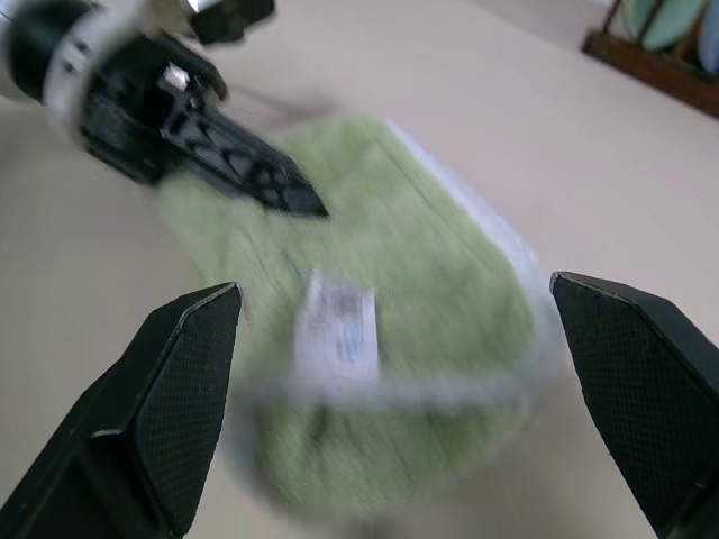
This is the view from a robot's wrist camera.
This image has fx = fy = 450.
Q: Who's closer to the camera, pixel 598,357 or pixel 178,124?
A: pixel 598,357
Q: What distance is pixel 628,291 from the camera at?
A: ~81 mm
Q: Estimate how far from the lens pixel 55,440 is.
A: ~55 mm
Q: quick check: pixel 364,165 or pixel 636,454 closer to cam?
A: pixel 636,454
Q: i need the depth for pixel 300,217
A: ~185 mm
